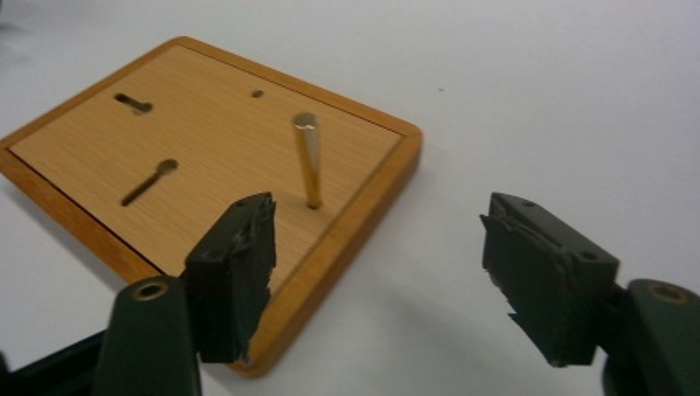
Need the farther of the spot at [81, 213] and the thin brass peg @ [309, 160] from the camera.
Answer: The spot at [81, 213]
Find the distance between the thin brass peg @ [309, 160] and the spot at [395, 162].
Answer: Approx. 0.047 m
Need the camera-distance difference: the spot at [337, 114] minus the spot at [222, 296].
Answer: Approx. 0.107 m
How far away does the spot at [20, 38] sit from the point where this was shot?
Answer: Approx. 0.271 m
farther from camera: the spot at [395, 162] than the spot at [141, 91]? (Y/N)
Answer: N
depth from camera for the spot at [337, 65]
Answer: Approx. 0.232 m
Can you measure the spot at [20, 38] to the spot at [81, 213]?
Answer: Approx. 0.226 m
